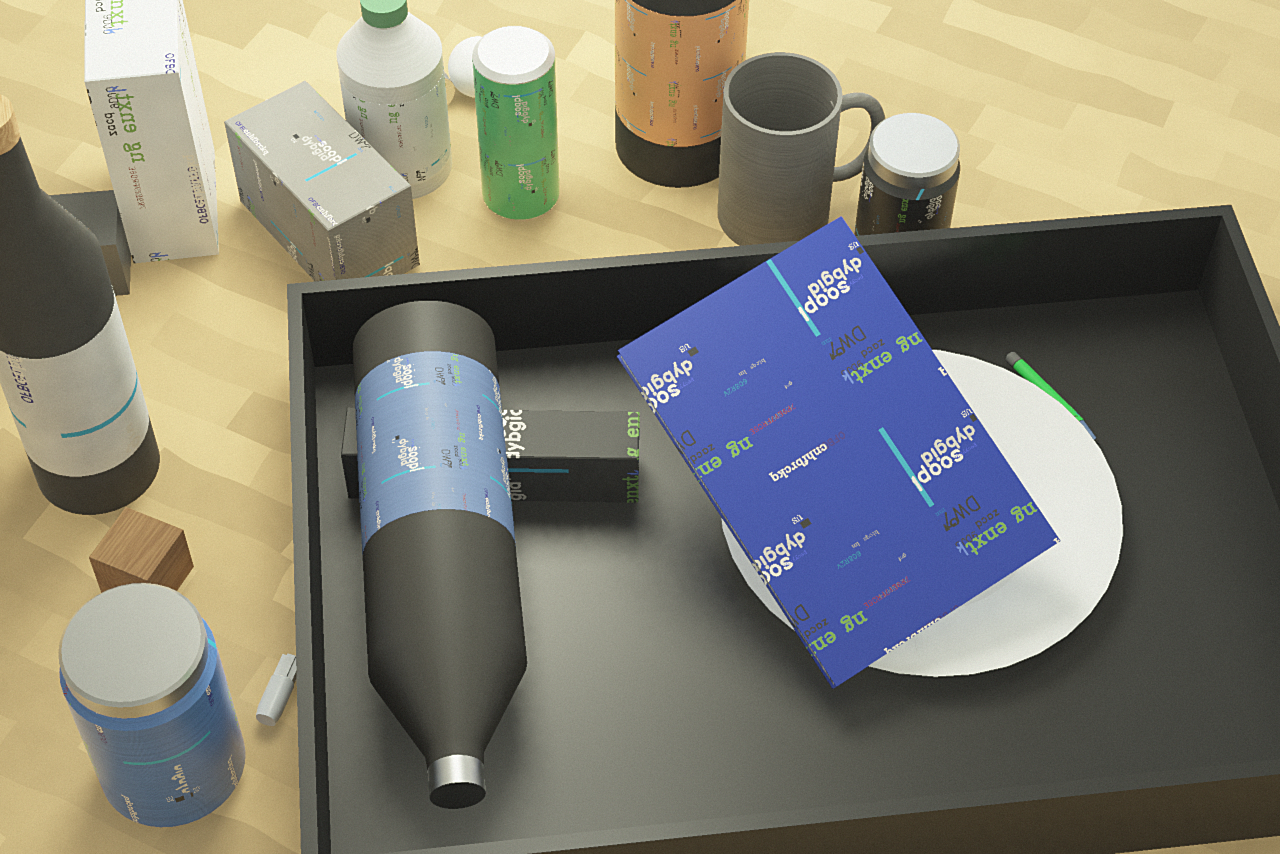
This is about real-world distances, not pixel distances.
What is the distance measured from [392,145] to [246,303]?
14.3 cm

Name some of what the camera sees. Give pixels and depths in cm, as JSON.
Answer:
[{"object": "book", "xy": [837, 450], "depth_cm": 122.7}, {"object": "mug", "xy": [779, 165], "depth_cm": 136.4}]

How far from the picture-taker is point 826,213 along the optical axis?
4.692 feet

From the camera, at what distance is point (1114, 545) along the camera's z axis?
126.7 centimetres

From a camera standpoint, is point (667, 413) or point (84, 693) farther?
point (667, 413)

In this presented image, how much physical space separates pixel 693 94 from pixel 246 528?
0.407 metres

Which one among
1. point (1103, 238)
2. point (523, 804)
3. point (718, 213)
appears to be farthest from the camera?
point (718, 213)

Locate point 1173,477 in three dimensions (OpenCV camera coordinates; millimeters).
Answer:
(330, 31, 1317)

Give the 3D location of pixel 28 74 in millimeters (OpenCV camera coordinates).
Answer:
(-440, -254, 1534)

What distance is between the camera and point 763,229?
141.3 centimetres

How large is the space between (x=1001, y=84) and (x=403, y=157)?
437 millimetres

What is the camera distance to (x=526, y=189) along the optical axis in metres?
1.421

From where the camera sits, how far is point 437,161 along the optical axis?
1.449m

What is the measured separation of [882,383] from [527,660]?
261mm

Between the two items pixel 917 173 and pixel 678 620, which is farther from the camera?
pixel 917 173

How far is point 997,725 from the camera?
1210mm

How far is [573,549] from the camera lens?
1.281m

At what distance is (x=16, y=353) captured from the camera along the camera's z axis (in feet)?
3.862
